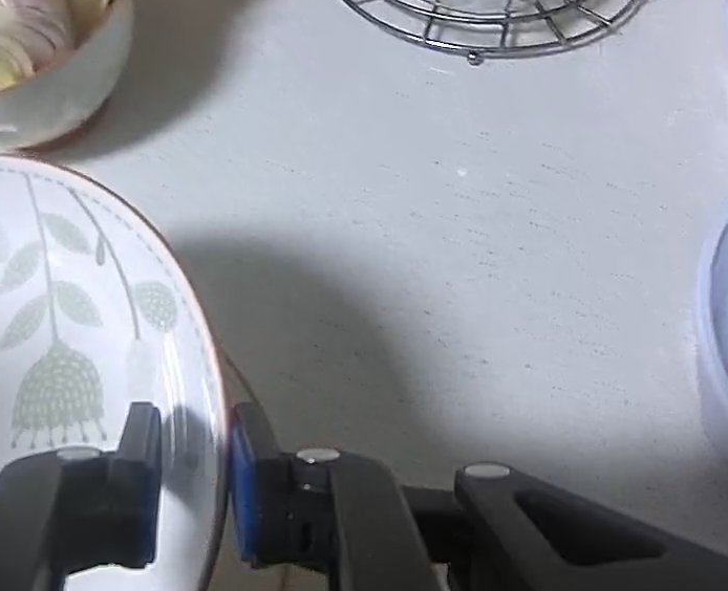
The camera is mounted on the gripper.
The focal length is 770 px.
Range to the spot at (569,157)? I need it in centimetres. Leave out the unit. 30.1
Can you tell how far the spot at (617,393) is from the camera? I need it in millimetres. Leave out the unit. 250
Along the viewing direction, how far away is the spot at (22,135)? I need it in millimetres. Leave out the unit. 292
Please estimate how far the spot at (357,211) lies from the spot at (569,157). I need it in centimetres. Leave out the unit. 8.9
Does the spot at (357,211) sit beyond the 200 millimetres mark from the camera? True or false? true
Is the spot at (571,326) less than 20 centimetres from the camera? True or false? false
